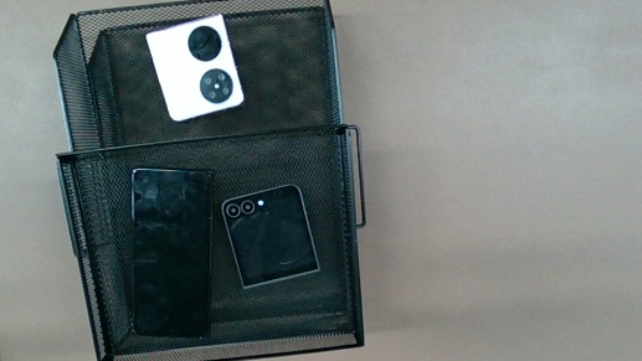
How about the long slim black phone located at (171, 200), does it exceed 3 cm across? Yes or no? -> yes
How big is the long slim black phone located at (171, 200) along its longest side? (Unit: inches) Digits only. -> 6.0
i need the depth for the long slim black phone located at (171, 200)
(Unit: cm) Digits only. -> 42.7
